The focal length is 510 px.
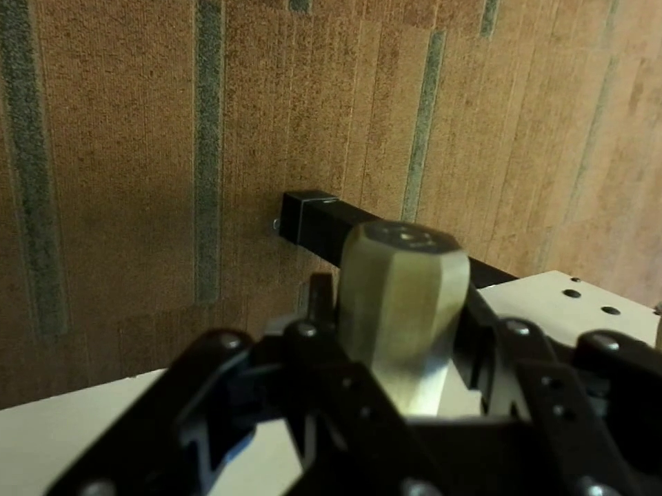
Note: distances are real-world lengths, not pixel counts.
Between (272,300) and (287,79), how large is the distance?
1.620 feet

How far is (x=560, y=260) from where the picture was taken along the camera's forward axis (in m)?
2.063

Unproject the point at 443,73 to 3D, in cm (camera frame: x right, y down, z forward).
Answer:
(28.0, -43.9, 129.8)

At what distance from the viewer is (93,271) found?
892 mm

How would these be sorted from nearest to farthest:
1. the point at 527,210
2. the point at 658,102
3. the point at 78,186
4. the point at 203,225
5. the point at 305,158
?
the point at 78,186 → the point at 203,225 → the point at 305,158 → the point at 527,210 → the point at 658,102

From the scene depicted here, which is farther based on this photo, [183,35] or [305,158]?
[305,158]

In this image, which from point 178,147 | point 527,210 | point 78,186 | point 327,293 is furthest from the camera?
point 527,210

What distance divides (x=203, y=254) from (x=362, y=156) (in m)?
0.453

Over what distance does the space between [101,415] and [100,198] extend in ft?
1.980

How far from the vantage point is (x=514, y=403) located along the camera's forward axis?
0.105m

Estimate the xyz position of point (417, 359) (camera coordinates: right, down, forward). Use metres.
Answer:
(0.023, 0.030, 0.136)

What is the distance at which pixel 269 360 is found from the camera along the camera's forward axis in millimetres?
119

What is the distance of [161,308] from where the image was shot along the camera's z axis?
1.002 meters

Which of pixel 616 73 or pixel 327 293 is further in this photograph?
pixel 616 73

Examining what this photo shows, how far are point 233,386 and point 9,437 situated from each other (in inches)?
11.45

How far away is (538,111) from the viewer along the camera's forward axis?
161.6cm

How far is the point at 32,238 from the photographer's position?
811 millimetres

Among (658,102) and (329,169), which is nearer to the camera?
(329,169)

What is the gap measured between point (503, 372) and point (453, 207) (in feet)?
4.741

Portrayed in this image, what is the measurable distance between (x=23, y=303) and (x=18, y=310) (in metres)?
0.014

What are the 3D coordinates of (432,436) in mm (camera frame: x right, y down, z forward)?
(18, 34, 94)

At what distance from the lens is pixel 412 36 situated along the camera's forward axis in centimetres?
119.1

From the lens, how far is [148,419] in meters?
0.091
